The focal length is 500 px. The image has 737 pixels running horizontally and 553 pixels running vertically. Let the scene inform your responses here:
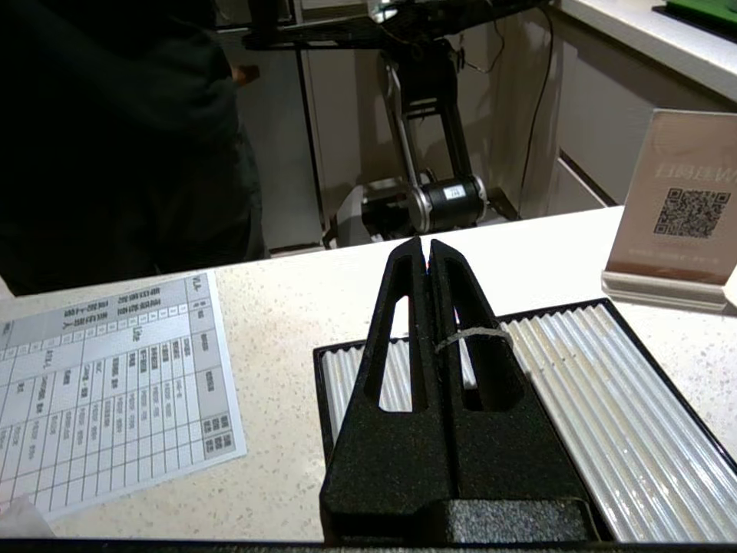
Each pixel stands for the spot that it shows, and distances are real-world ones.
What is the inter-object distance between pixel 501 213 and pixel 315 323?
148.7cm

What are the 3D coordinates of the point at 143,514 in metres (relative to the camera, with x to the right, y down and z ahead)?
(-0.138, 0.147, 0.309)

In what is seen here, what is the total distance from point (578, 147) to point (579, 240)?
0.930 metres

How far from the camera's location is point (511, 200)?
5.771 ft

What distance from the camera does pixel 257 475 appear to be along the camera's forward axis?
327 mm

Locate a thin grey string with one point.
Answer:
[472, 336]

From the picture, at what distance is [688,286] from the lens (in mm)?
416

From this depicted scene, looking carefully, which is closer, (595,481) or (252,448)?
(595,481)

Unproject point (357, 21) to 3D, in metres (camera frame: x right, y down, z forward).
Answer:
(-0.024, -0.588, 1.165)

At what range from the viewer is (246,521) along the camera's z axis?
0.304 metres

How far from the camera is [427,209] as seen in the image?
1215 mm

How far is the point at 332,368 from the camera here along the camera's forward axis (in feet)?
0.647

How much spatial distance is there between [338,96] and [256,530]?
1.511m

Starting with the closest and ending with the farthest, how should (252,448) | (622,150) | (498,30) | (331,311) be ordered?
(252,448) < (331,311) < (622,150) < (498,30)

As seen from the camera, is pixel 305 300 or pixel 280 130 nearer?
pixel 305 300

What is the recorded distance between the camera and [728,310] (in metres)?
0.405

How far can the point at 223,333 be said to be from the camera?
424 mm

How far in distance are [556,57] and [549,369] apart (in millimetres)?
1352
